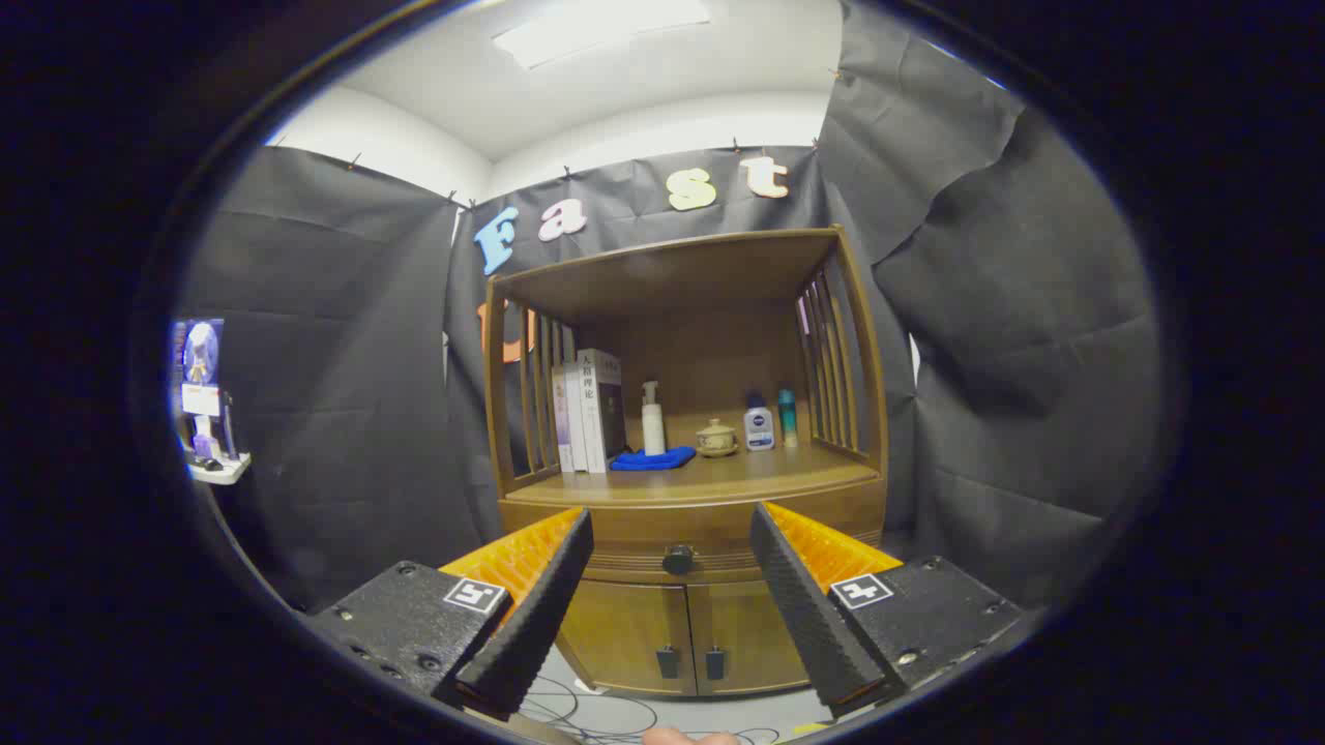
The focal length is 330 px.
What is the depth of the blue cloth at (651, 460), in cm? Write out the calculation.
Actual span ≈ 16.4 cm
Opposite edges: (611, 465), (694, 455)
Apparent span = √((694 - 611)² + (465 - 455)²) = 84 px
Depth = focal length · actual span / apparent span = 330 · 16.4 / 84 = 64.4 cm
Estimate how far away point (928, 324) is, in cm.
80.7
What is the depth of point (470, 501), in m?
1.091
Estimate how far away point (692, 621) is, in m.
0.346
